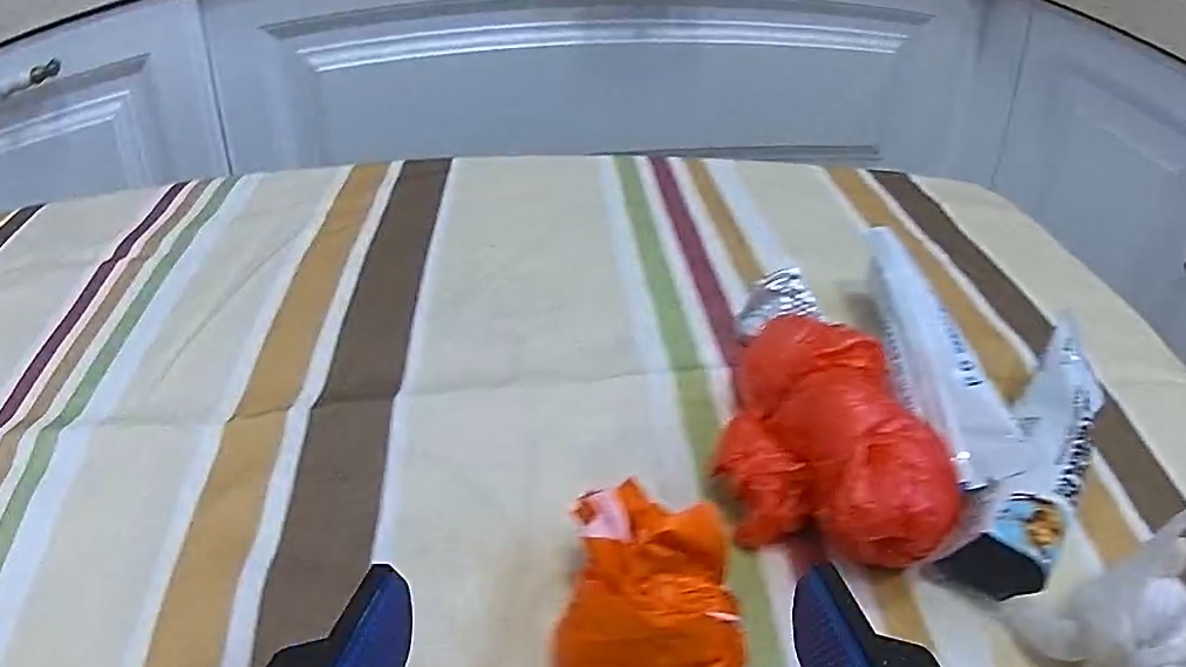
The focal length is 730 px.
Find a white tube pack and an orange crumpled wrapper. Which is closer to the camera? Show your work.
White tube pack: pixel (926, 342), depth ≈ 22.5 cm
Orange crumpled wrapper: pixel (646, 613), depth ≈ 14.6 cm
Comparison: 14.6 < 22.5
Answer: orange crumpled wrapper
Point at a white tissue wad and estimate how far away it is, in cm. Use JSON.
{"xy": [1142, 638], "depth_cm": 13.4}
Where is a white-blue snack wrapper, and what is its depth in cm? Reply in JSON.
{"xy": [1044, 464], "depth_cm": 18.8}
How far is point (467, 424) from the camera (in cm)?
23.5
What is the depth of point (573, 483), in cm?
21.7
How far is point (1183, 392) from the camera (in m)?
0.26
